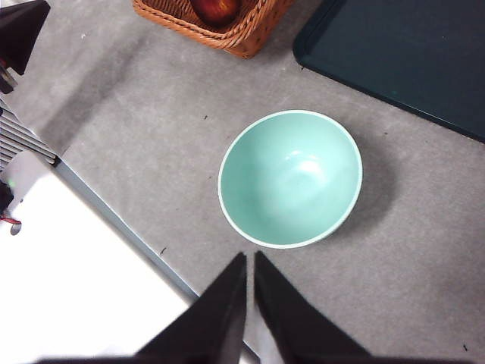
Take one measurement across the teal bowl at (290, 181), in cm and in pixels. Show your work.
True size ≈ 11.5 cm
Edge pixels: (218, 179), (361, 179)
Size in pixels = 361 - 218 = 143 px
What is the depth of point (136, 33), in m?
0.50
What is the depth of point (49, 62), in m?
0.55
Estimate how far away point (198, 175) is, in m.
0.38
